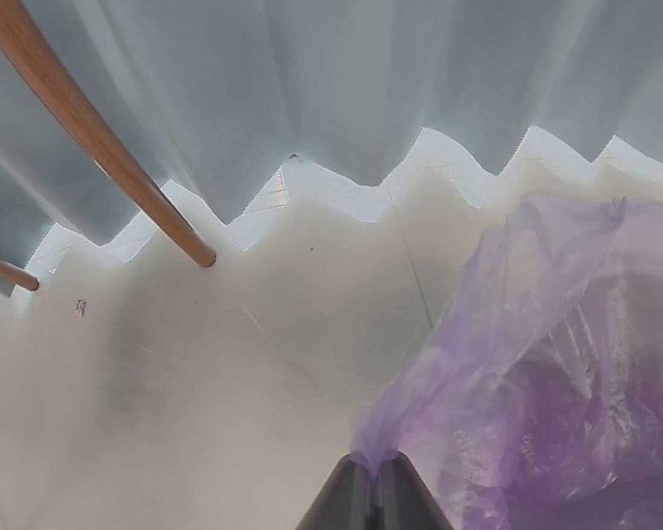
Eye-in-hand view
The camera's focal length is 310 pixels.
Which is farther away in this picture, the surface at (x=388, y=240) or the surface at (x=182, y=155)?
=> The surface at (x=388, y=240)
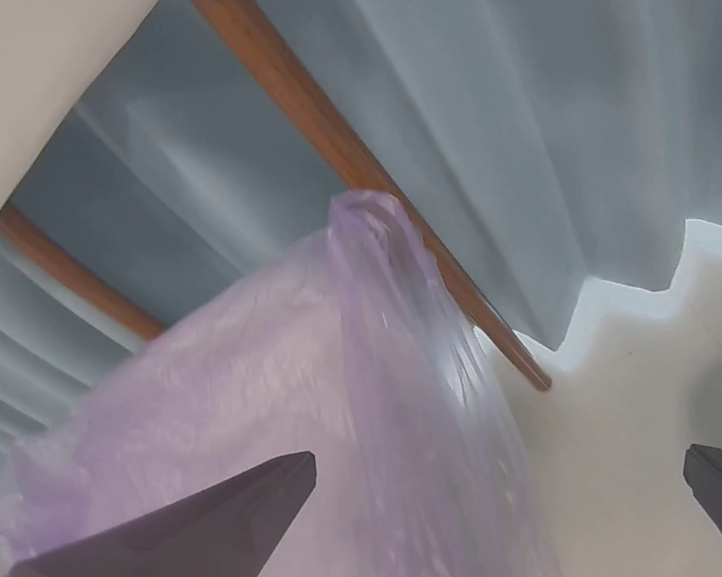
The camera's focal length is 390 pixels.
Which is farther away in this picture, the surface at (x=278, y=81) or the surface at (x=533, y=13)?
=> The surface at (x=533, y=13)
